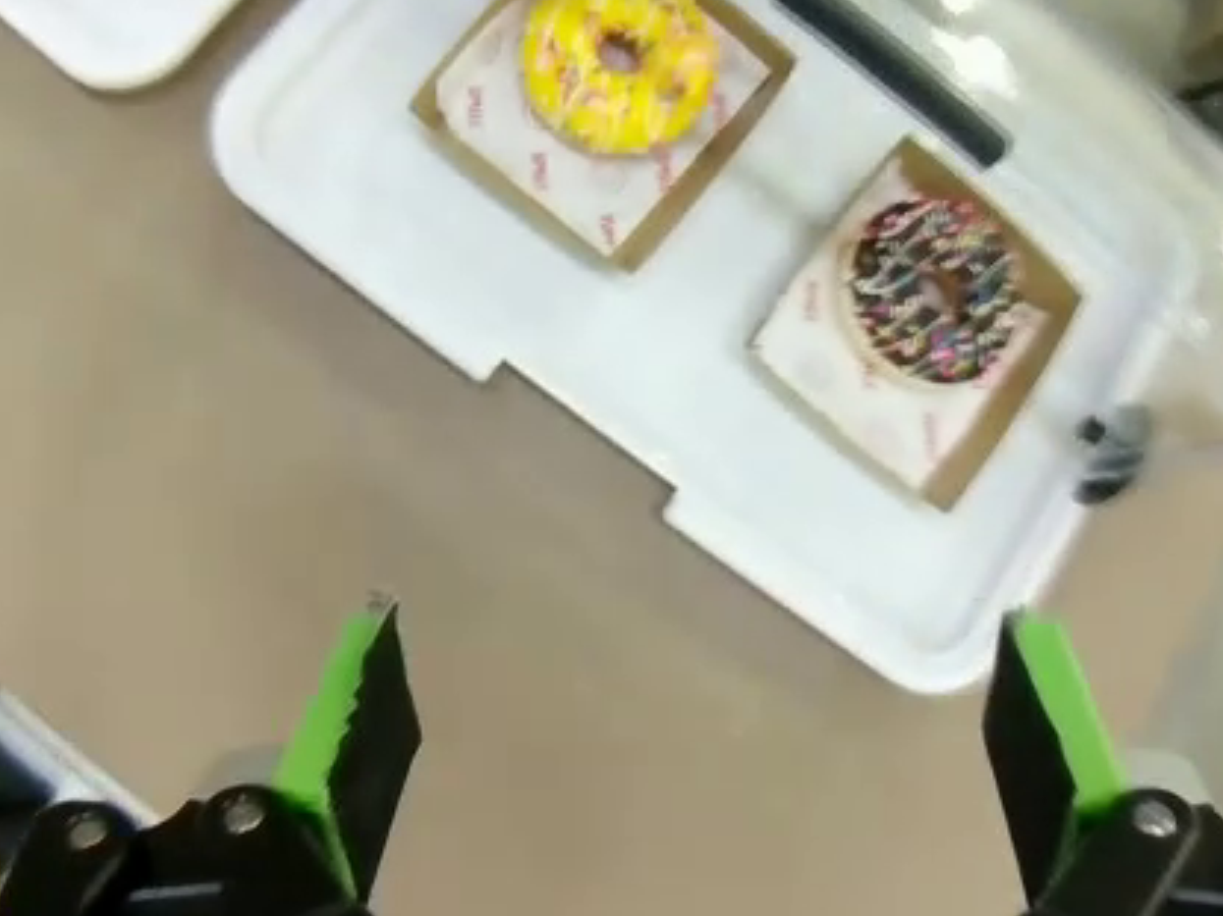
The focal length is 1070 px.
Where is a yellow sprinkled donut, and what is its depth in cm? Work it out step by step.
Position in the image: (620, 45)
Endpoints: (523, 61), (717, 61)
Size in pixels = 717 − 523 = 194 px
Physical size ≈ 9.2 cm
Depth = focal length × physical size ÷ size in pixels = 1070 × 9.2 ÷ 194 = 50.7 cm
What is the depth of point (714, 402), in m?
0.507
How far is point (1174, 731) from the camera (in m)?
1.560
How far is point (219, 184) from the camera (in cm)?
47.1
